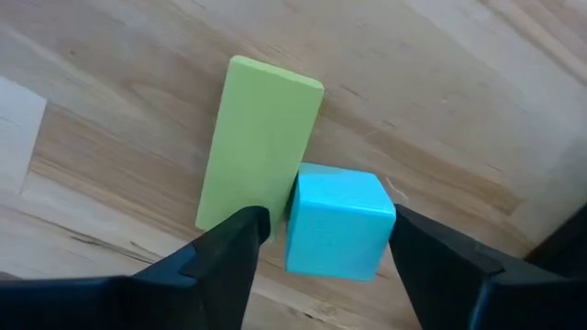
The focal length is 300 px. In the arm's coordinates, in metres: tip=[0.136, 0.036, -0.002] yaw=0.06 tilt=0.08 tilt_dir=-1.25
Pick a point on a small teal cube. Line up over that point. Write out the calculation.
Small teal cube: pixel (343, 210)
Where the gripper would land: (329, 216)
Gap right in the picture ≈ 0.003 m
Gap up in the picture ≈ 0.012 m
Picture right, in the arm's axes = (cos(yaw), sin(yaw)) = (cos(0.06), sin(0.06)) = (0.998, 0.060)
Picture up, in the arm's axes = (-sin(yaw), cos(yaw)) = (-0.060, 0.998)
Move = gap right * picture right + gap up * picture up = 0.003 * (0.998, 0.060) + 0.012 * (-0.060, 0.998) = (0.002, 0.012) m
Target = tip + move = (0.136, 0.036) + (0.002, 0.012) = (0.138, 0.048) m
Length of the move = sqrt(0.002^2 + 0.012^2) = 0.012 m
Lined up before the move (within 0.02 m)? 0.012 < 0.02, so yes
